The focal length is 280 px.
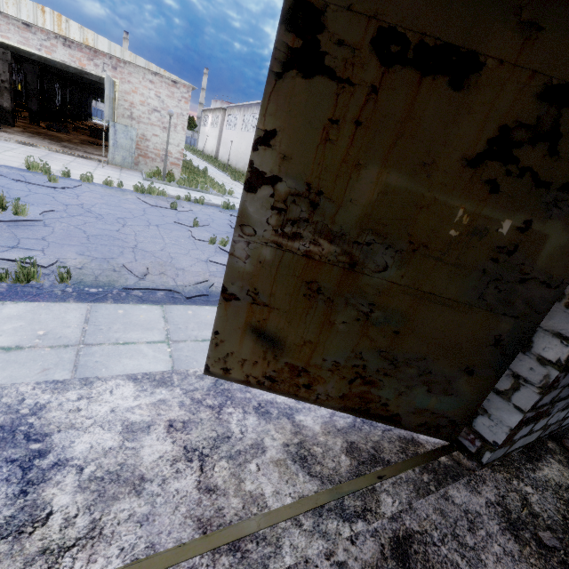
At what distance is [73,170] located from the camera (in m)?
11.8

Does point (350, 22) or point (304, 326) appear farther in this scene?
point (304, 326)

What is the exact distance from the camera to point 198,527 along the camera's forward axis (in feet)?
5.99

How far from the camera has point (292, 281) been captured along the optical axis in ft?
8.30

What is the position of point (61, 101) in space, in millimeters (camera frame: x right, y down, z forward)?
(-23864, -19577, 30484)

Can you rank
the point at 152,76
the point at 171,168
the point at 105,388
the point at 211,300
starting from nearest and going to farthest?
the point at 105,388 < the point at 211,300 < the point at 152,76 < the point at 171,168

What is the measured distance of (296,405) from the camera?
3246mm

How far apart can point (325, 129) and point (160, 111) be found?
17366 millimetres

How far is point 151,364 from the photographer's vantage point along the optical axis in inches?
137

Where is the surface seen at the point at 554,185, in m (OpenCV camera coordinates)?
(1.99, -0.73, 2.10)

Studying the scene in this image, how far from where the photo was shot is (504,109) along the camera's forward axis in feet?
6.40

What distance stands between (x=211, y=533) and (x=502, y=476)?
2.93 m

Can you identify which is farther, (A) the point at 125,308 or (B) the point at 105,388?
(A) the point at 125,308

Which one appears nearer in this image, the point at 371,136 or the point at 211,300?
the point at 371,136

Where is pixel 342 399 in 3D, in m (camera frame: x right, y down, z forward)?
(0.61, 1.20, 2.97)

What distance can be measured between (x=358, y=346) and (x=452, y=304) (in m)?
0.90

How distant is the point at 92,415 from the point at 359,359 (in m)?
2.51

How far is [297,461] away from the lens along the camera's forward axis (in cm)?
248

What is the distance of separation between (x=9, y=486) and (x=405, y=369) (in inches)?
124

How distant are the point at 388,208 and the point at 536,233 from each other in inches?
46.3

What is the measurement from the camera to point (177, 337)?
406 cm

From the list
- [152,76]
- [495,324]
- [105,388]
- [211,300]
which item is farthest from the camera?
[152,76]

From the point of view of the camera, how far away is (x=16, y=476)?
192 centimetres
